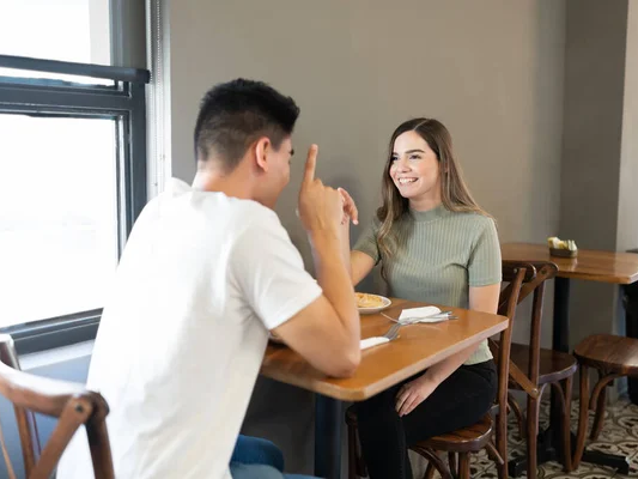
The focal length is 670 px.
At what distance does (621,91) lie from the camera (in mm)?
3800

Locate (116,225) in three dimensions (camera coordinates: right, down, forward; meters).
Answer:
(-0.57, -0.04, 1.91)

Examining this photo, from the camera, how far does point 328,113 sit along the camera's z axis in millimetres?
2371

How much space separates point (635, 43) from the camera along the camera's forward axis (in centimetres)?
386

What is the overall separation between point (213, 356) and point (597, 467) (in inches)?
97.6

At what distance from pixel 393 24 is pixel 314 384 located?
70.3 inches

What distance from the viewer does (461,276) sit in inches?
87.9

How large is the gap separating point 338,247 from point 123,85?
869 mm

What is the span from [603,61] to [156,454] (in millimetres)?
3602

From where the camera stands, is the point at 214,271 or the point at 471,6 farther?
the point at 471,6

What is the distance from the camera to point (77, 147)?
182 cm

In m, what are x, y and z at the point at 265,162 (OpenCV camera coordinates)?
(-0.11, -0.16, 1.37)

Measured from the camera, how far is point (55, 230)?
179 cm

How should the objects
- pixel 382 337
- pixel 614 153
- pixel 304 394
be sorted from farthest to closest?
pixel 614 153 > pixel 304 394 > pixel 382 337

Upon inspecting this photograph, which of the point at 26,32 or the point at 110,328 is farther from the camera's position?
the point at 26,32

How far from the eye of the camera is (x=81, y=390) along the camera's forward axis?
3.01ft

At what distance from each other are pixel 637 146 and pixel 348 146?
2370 mm

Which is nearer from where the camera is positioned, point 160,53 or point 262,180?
point 262,180

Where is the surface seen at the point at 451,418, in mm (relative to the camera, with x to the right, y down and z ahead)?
(393, 529, 1979)

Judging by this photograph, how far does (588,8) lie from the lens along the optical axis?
12.7ft

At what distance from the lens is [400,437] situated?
183 cm

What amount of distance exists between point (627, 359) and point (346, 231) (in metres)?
1.54

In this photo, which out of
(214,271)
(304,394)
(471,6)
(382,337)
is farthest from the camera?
(471,6)
